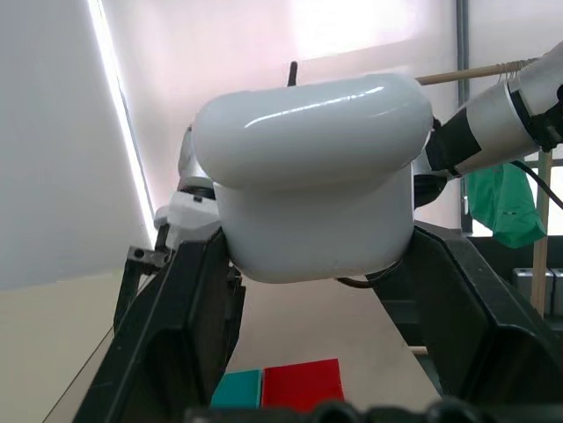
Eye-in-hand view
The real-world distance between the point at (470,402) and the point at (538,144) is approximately 28 cm.
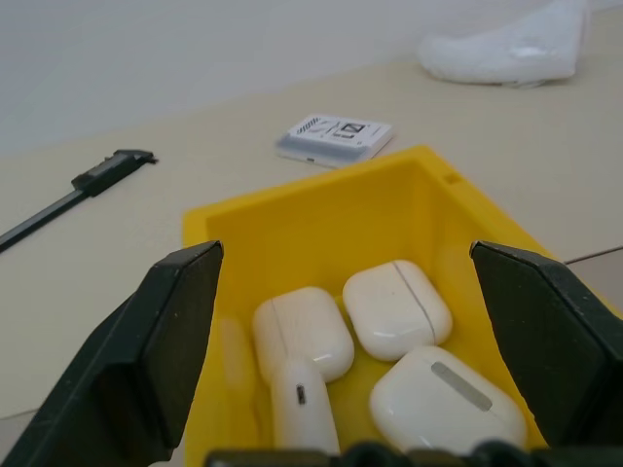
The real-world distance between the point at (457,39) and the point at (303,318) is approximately 40 cm.
